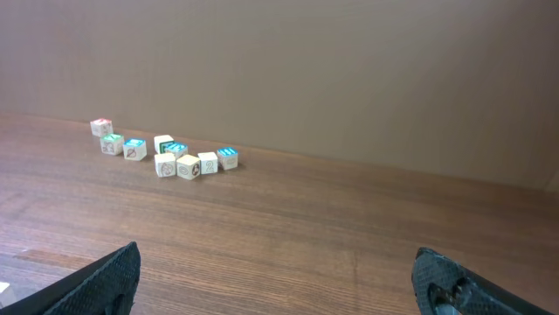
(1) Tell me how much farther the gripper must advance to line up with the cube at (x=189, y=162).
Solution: 36.5 cm
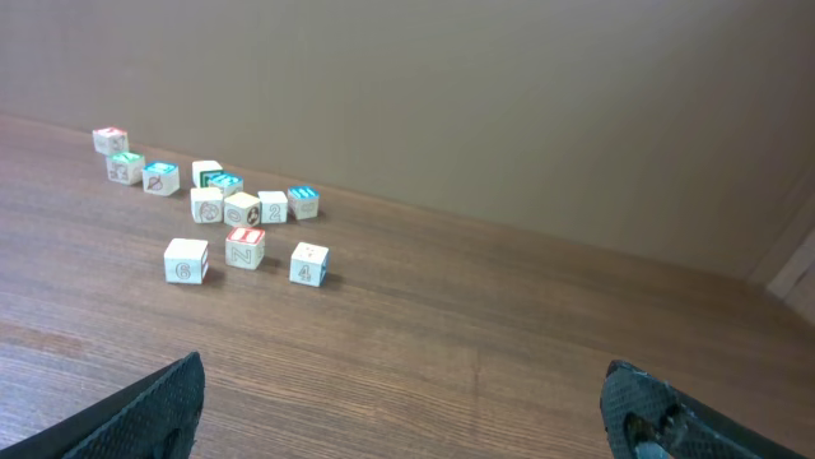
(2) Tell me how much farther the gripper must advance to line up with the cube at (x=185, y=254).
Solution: 24.8 cm
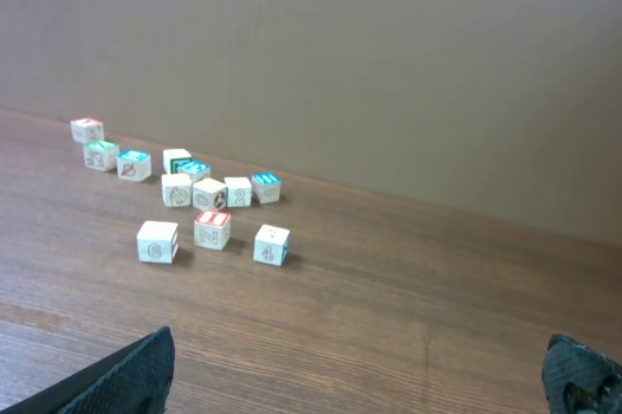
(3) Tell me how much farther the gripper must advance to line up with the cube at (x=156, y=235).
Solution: 24.8 cm
